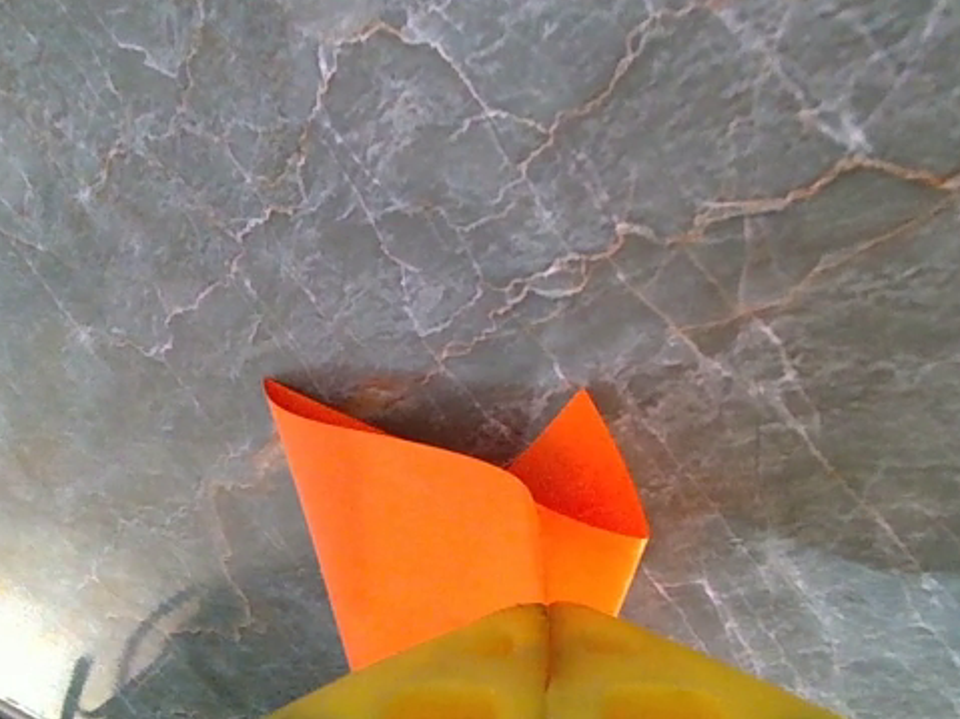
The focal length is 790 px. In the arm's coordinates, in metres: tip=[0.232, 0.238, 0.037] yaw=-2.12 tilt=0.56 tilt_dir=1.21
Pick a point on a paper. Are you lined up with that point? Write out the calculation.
Paper: at (435, 515)
Where the gripper would land: (634, 537)
Error right in the image ≈ -0.032 m
Error up in the image ≈ -0.009 m (measured in the arm's xy plane; from this camera angle, the point appears above the landing spot)
Image right, in the arm's axes = (cos(yaw), sin(yaw)) = (cos(-2.12), sin(-2.12)) = (-0.522, -0.853)
Image up, in the arm's axes = (-sin(yaw), cos(yaw)) = (0.853, -0.522)
Move = error right × image right + error up × image up = -0.032 × (-0.522, -0.853) + (-0.009) × (0.853, -0.522) = (0.009, 0.032) m
Goal = tip + move = (0.232, 0.238) + (0.009, 0.032) = (0.241, 0.270) m
Length of the move = √(0.009² + 0.032²) = 0.033 m
Lined up (within 0.02 m)? 0.033 ≥ 0.02, so no
